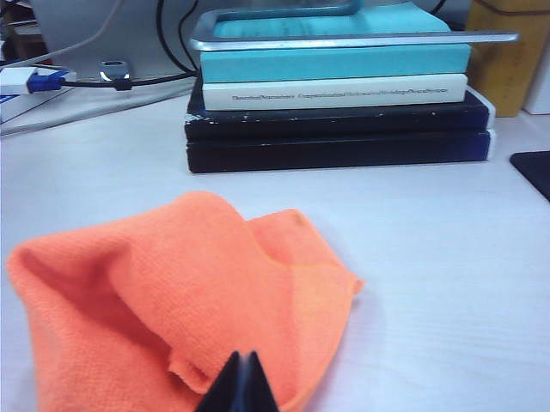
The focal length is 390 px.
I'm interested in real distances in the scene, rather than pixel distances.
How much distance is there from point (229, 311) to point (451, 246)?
0.603 ft

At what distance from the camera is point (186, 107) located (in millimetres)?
505

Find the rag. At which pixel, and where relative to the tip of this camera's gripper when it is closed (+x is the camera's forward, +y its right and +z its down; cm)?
(180,300), offset (8.7, -3.7, 0.8)

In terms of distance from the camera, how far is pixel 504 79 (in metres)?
0.438

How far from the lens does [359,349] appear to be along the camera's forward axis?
22.7cm

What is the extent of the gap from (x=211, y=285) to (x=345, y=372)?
0.090 meters

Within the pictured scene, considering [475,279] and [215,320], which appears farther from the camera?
[475,279]

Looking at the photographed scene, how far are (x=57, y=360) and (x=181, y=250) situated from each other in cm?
7.0

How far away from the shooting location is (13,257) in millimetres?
184

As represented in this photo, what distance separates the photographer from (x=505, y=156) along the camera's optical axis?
15.56 inches

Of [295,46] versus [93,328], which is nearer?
[93,328]

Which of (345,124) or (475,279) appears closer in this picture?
(475,279)

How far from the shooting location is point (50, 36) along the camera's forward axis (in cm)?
54.9

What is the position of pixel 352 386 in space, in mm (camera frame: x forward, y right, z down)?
(210, 39, 97)

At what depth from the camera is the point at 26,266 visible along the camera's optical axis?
0.605ft

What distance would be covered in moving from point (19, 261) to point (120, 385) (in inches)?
2.96

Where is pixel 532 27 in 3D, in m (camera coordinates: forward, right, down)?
(0.401, 0.259, -0.183)

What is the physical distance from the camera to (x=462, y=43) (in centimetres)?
37.6
